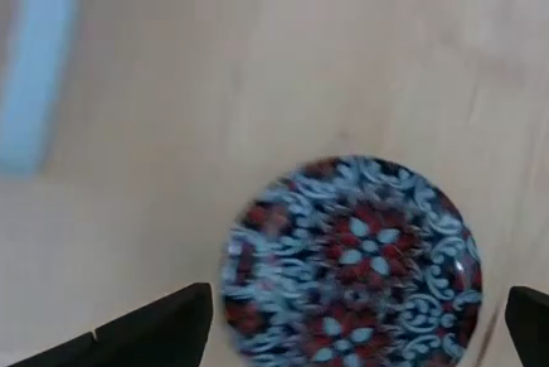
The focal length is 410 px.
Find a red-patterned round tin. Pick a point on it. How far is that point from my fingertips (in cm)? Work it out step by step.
Where the fingertips would meet: pixel (357, 302), depth: about 11.0 cm
Red-patterned round tin: pixel (349, 284), depth: about 9.5 cm
Ahead = object depth - fingertip depth = 9.5 - 11.0 = -1.5 cm
Right of the fingertips: about -0.3 cm
Down from the fingertips: about -0.7 cm
Total distance = sqrt(ahead^2 + right^2 + down^2) = sqrt((-1.5)^2 + (-0.3)^2 + (-0.7)^2) = 1.7 cm
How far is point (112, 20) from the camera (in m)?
0.134
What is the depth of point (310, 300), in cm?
9.5
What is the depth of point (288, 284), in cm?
9.5
